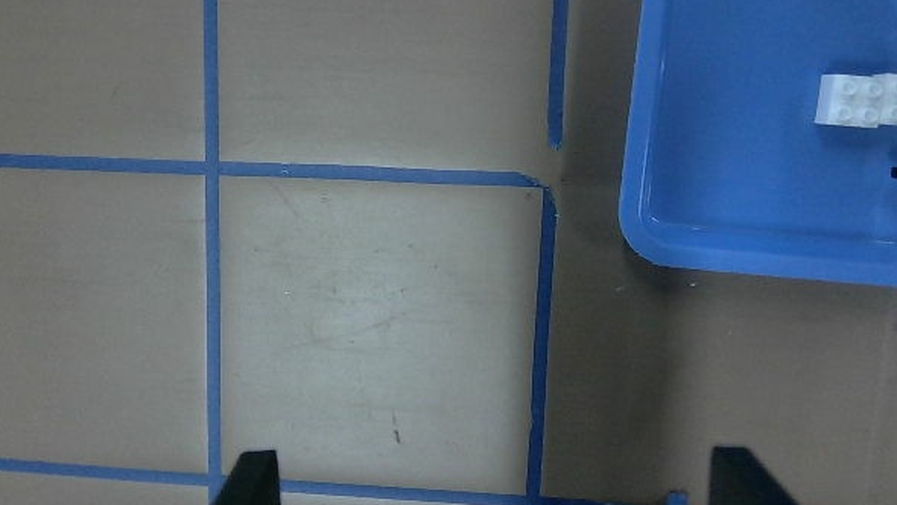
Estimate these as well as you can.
[request] What left-right shift would put the TCP in line with the tray at x=745, y=64?
A: 18.7 cm left
B: 18.7 cm right
[reply] B
[request] up or down in the cam view to aim at the tray at x=745, y=64
A: down
B: up
[reply] B
[request] Estimate the straight-line distance from the gripper tips to the blocks at x=873, y=101.
A: 41.1 cm
B: 20.7 cm
C: 81.6 cm
[reply] A
